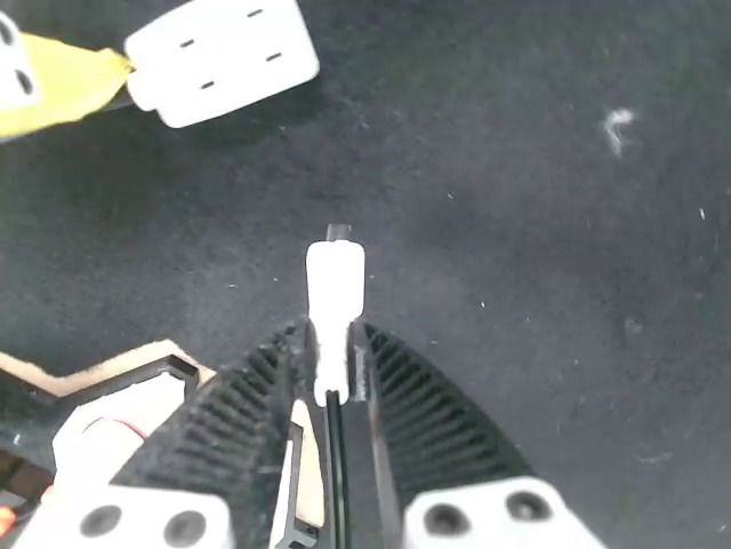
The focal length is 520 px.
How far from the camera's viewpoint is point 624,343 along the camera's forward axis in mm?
204

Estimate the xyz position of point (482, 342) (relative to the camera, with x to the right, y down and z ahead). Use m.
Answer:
(0.049, 0.029, 0.204)

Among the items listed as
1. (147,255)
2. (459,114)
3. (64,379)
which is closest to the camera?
(459,114)

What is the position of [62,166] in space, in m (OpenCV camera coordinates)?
(-0.101, -0.034, 0.177)

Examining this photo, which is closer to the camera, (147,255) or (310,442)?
(147,255)

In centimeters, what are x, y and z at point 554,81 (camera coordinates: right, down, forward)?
(6.2, -5.9, 16.6)

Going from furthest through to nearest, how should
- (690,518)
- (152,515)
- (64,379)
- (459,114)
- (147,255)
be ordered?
(690,518)
(64,379)
(147,255)
(459,114)
(152,515)

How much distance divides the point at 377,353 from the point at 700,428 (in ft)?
0.60

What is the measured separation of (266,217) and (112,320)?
0.07m

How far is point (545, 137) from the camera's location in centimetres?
17.3

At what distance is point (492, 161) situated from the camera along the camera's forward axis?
0.577 feet

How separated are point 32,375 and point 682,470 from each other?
28.0 centimetres

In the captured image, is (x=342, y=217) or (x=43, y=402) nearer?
(x=342, y=217)

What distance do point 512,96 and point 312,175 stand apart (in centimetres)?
7.0

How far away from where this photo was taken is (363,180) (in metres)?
0.18

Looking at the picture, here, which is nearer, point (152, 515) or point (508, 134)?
point (152, 515)

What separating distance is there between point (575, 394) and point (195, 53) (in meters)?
0.19

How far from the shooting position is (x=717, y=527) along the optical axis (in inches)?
9.67

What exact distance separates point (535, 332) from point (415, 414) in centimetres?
12.1

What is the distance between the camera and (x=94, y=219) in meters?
0.18

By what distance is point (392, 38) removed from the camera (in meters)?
0.16

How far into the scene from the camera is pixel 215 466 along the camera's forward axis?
84mm

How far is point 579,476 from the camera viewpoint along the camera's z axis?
0.23 meters
